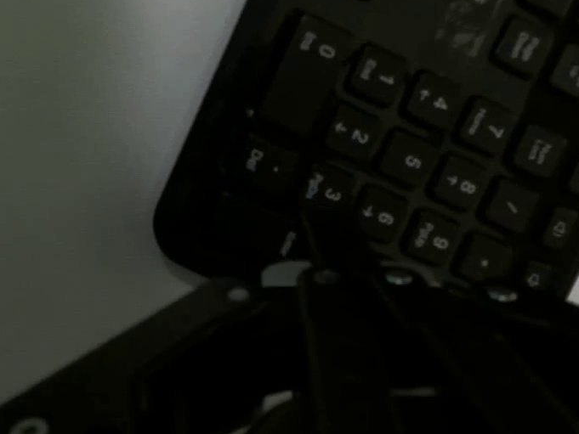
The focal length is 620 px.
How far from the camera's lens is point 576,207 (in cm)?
21.3

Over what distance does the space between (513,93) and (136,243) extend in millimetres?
127

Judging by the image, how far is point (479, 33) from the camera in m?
0.195

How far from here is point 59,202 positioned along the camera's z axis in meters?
0.184

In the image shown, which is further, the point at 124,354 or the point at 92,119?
the point at 92,119

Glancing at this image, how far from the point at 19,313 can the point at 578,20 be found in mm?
193

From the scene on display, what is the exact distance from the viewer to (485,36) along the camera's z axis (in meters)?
0.197

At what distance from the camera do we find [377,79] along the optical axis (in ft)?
0.618

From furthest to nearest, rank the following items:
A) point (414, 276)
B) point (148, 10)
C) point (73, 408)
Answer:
point (148, 10) → point (414, 276) → point (73, 408)

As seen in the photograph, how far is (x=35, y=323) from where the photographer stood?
0.190m

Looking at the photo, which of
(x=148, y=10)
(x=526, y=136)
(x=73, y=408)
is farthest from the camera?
(x=526, y=136)

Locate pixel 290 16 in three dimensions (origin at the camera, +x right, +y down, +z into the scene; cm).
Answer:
(0.0, -5.9, 18.2)

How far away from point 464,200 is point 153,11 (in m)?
0.111

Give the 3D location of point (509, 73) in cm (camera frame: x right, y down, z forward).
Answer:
(6.7, -4.5, 20.1)

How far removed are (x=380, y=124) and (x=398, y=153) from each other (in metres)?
0.010

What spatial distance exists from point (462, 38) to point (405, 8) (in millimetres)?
20

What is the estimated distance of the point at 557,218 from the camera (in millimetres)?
210

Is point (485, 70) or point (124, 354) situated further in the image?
point (485, 70)

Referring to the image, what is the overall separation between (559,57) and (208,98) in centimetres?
10.8

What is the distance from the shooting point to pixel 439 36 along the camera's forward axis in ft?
0.634

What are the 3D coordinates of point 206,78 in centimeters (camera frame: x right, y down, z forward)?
(-2.6, -4.3, 19.0)

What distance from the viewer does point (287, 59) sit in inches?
7.12
